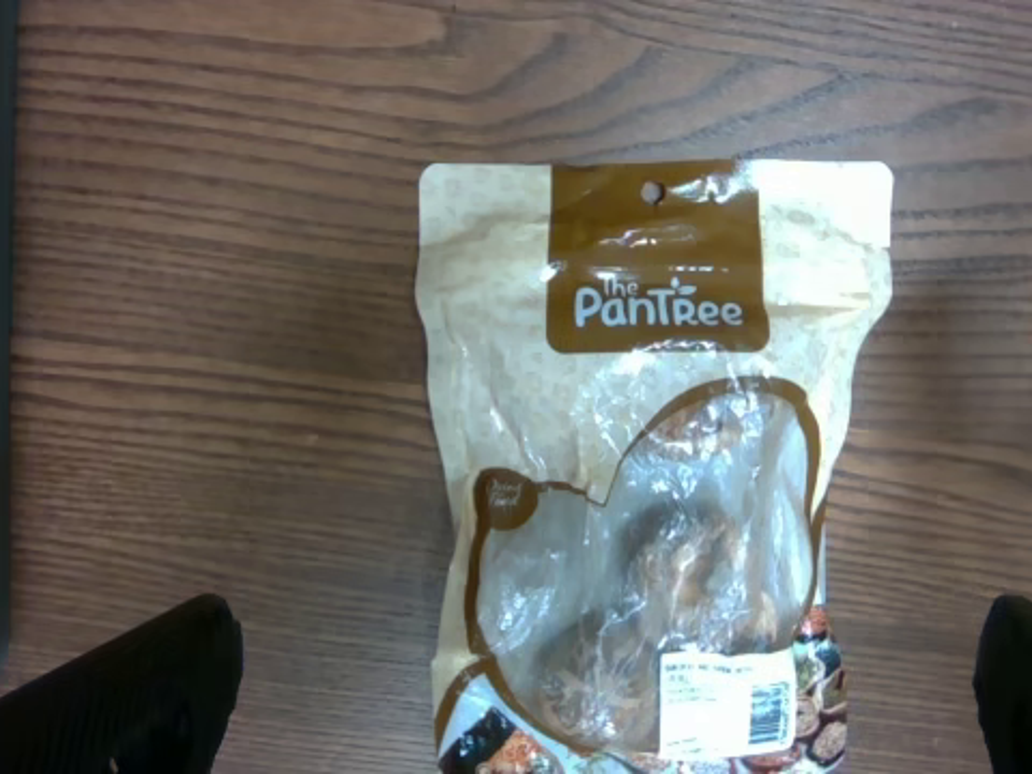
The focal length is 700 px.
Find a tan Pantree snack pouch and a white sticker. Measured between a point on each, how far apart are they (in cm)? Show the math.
Tan Pantree snack pouch: pixel (652, 297), depth ≈ 22.0 cm
White sticker: pixel (729, 699), depth ≈ 23.5 cm
Gap in the image plane ≈ 13.7 cm
Depth gap = 23.5 - 22.0 = 1.5 cm
Total distance = √(gap in the image plane² + depth gap²) = √(13.7² + 1.5²) = 13.8 cm
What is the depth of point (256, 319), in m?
0.24
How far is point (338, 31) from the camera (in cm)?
22.4
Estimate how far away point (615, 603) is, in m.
0.23
